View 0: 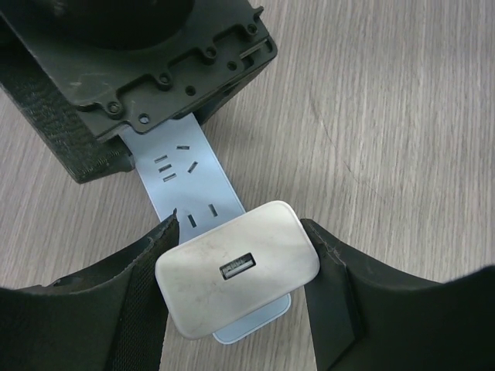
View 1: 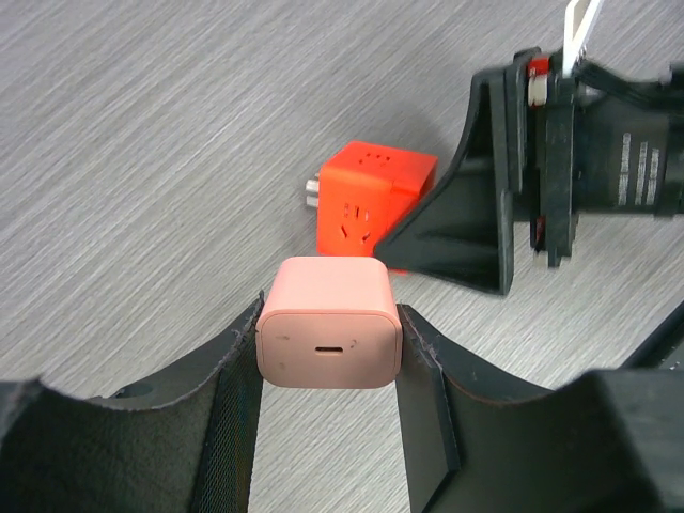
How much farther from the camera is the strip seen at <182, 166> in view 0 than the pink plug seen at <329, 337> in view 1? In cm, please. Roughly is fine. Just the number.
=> 5
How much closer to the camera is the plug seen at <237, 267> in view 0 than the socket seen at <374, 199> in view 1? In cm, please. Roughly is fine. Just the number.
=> 14
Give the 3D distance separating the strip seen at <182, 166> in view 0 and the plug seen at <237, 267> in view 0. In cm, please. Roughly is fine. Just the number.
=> 9
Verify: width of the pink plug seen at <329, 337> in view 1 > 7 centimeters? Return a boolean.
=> false
